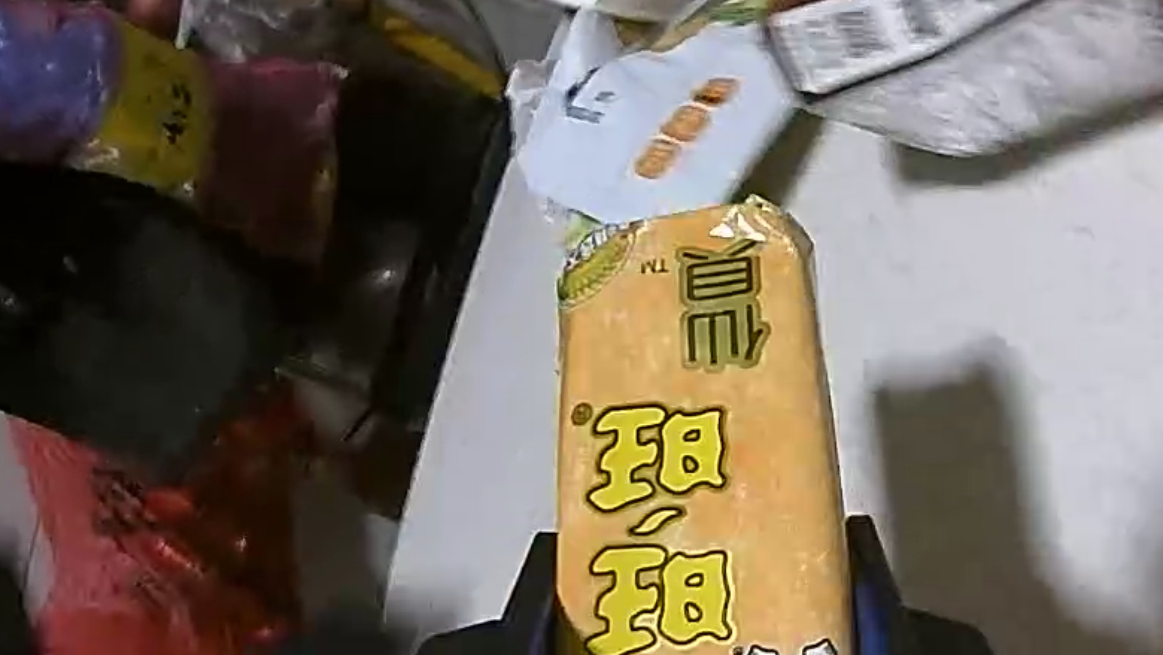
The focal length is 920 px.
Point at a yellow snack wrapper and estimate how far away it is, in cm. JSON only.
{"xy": [700, 518], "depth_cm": 10.9}
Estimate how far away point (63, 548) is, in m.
0.898
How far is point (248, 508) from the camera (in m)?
1.028
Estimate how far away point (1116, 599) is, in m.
0.162
